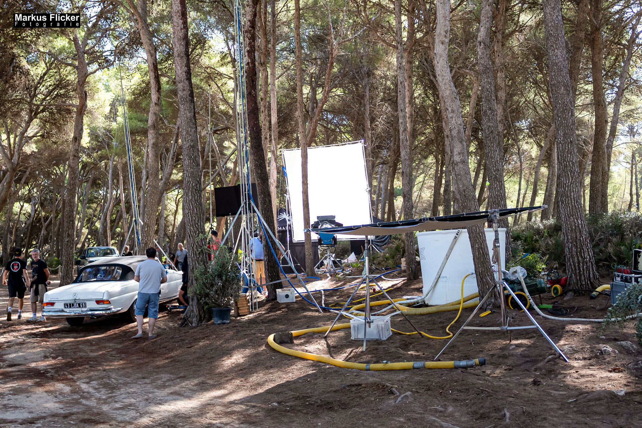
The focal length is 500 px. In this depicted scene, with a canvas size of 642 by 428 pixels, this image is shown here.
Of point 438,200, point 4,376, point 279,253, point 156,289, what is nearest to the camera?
point 4,376

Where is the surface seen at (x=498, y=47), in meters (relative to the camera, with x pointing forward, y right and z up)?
(13.39, 4.74, 4.45)

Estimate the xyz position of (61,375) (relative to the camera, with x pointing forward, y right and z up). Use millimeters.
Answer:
(6312, -3275, -2028)

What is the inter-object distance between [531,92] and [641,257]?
16557 mm

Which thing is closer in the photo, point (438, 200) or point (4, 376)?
point (4, 376)

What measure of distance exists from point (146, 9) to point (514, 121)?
55.8 ft

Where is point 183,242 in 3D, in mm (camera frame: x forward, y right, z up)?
(33750, -9291, -1903)

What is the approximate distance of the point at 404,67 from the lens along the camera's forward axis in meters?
13.7

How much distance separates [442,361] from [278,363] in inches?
82.9

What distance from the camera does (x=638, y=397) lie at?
14.1 ft

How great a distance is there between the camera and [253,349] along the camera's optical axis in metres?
7.44

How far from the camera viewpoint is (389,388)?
16.4ft

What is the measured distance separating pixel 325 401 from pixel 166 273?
16.8ft

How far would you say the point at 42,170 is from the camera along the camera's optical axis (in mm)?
29141

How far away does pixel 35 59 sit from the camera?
1820 cm

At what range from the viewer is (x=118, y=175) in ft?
112

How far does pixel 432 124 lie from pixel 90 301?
1802 centimetres

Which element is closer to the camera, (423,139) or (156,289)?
(156,289)

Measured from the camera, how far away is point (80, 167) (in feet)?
107

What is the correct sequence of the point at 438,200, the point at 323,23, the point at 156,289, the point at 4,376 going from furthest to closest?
the point at 438,200 > the point at 323,23 > the point at 156,289 > the point at 4,376

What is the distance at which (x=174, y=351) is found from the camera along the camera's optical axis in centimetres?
781

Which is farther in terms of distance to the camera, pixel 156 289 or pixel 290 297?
pixel 290 297

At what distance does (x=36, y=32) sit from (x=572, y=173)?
1618 cm
